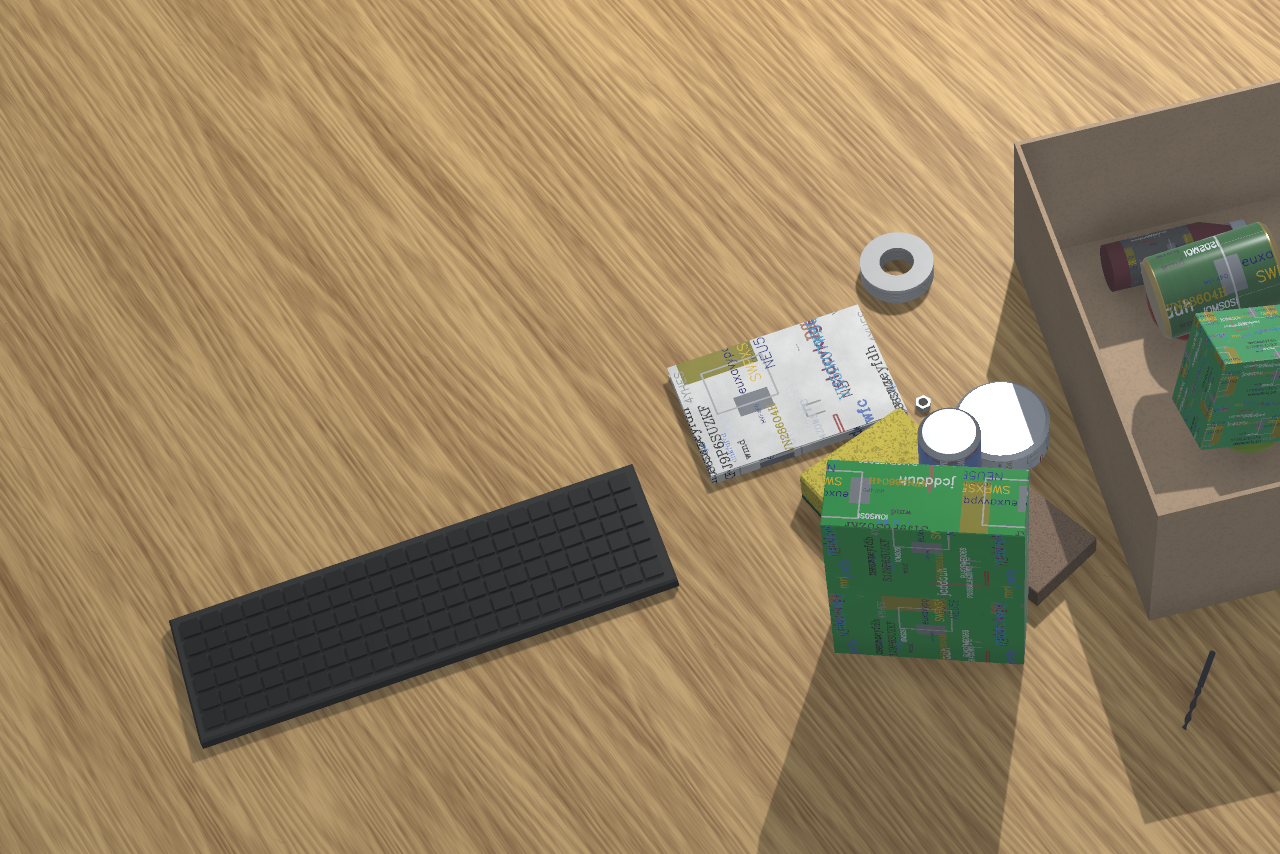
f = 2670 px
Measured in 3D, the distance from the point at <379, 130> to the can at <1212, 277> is 3 feet.
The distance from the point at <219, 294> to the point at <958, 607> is 3 feet.
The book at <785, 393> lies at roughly 8 feet from the camera.
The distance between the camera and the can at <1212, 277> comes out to 7 feet.
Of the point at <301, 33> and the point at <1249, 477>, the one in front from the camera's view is the point at <1249, 477>.
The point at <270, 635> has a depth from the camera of 8 feet.
